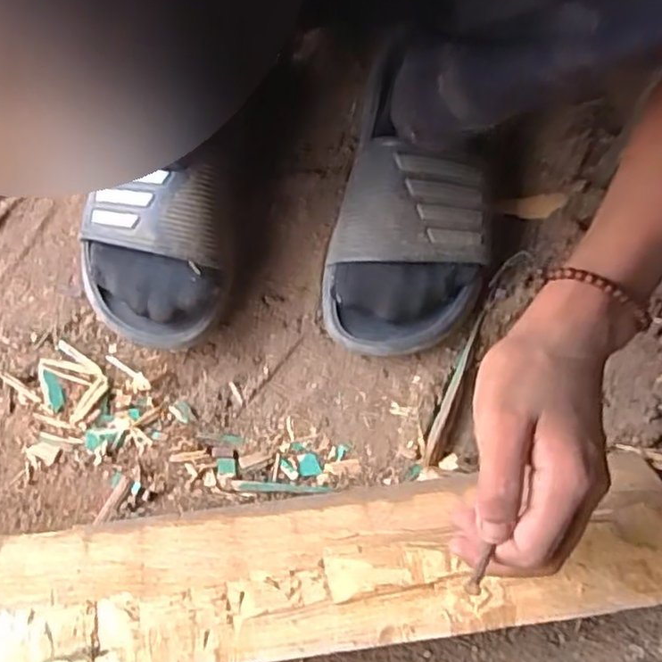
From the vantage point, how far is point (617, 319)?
1.103 ft

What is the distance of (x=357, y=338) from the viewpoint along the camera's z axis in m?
0.469

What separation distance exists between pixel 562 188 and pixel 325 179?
181 millimetres

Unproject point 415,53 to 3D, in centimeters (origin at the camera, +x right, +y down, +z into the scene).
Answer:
(4.4, -15.2, 41.3)

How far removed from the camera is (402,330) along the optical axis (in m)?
0.471

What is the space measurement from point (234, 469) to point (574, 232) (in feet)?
1.033

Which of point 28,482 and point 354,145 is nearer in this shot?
point 28,482

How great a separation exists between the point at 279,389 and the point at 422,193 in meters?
0.163

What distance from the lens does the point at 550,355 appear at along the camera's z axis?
316 mm

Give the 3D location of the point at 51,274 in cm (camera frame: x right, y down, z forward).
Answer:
(-21.1, -3.9, 48.6)

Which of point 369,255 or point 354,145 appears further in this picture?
point 354,145

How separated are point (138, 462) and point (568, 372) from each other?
0.268 meters

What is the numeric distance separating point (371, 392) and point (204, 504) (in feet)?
0.469

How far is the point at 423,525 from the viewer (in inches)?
15.37

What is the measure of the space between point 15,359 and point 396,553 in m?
0.294

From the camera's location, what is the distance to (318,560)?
0.368m

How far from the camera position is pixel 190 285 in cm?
44.8

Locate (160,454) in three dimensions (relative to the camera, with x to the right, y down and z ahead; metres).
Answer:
(-0.116, 0.085, 0.426)

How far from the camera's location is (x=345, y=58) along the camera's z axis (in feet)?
1.975

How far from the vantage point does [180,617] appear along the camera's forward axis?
13.49 inches
